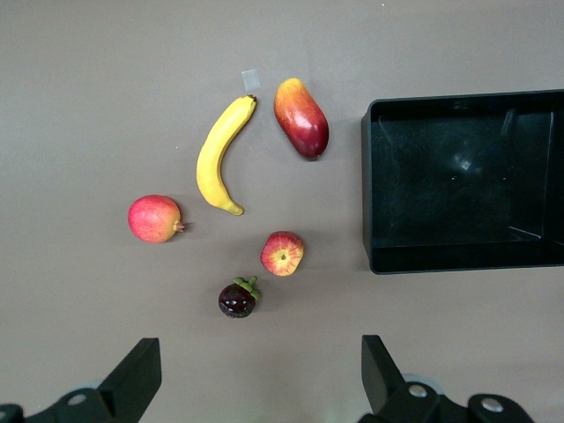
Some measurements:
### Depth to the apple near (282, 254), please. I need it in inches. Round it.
21 in from the camera.

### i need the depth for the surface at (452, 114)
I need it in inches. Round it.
21 in or so.

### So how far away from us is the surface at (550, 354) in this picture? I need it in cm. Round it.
The surface at (550, 354) sits about 61 cm away.

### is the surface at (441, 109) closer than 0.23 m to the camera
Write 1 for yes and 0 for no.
0

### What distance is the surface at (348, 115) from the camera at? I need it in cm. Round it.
It's 55 cm away.

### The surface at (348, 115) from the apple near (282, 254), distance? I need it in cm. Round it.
roughly 25 cm

